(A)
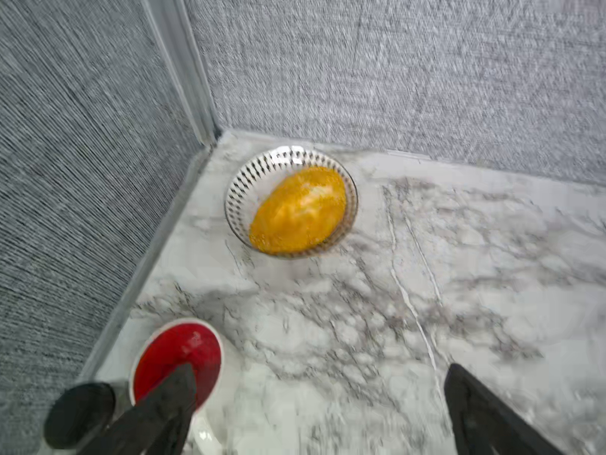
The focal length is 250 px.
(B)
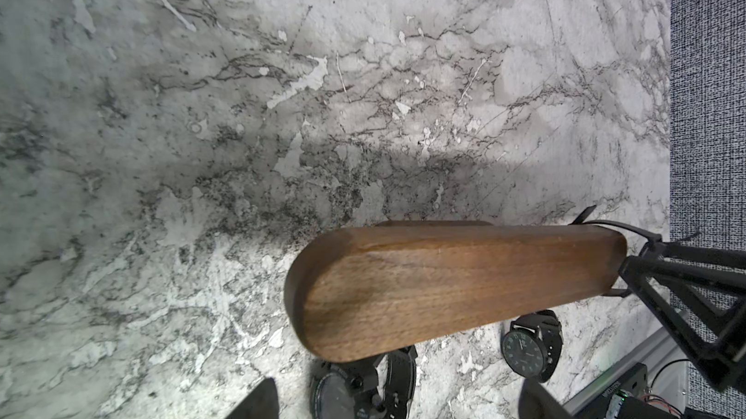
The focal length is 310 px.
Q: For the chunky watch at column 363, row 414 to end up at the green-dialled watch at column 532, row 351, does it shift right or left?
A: right
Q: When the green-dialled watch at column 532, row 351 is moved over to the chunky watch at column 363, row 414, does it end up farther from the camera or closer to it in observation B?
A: closer
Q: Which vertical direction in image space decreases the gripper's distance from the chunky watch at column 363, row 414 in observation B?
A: down
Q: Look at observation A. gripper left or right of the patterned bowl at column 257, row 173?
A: right
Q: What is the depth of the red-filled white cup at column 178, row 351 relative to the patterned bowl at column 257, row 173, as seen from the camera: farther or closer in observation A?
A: closer
